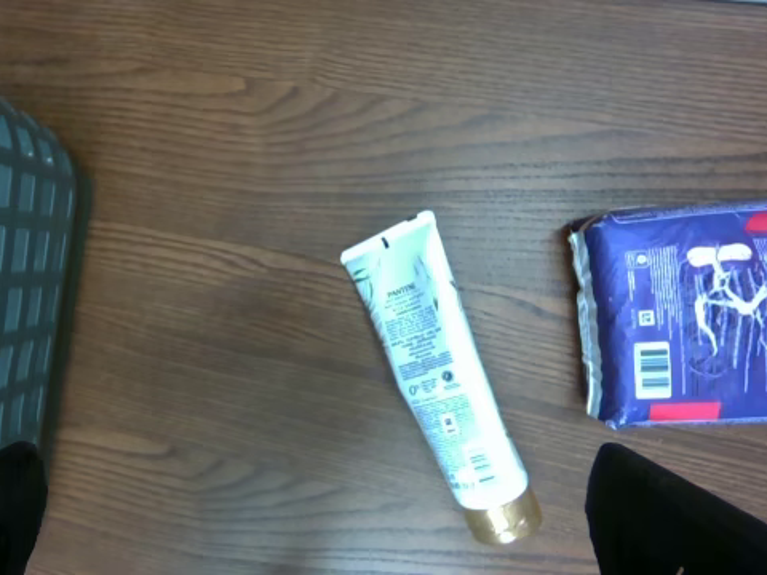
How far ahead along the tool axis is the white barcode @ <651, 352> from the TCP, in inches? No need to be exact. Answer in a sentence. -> The approach depth from the fingertips to the white barcode @ <651, 352> is about 7 inches.
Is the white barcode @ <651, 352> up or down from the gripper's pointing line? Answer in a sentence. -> In the gripper's own frame, pointing straight at the white barcode @ <651, 352> requires the gripper to move down.
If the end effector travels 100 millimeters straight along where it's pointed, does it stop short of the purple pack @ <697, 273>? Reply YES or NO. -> YES
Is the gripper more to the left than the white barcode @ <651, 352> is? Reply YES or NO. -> YES
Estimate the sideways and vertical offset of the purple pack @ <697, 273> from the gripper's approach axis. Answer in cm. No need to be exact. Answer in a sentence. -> Aligning the claw with the purple pack @ <697, 273> in the tool frame takes 22 centimeters right and 5 centimeters down.
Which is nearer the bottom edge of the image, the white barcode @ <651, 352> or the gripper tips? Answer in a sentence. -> The gripper tips are nearer the bottom of the image than the white barcode @ <651, 352>.
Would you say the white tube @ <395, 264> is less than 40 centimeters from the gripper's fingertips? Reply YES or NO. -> YES
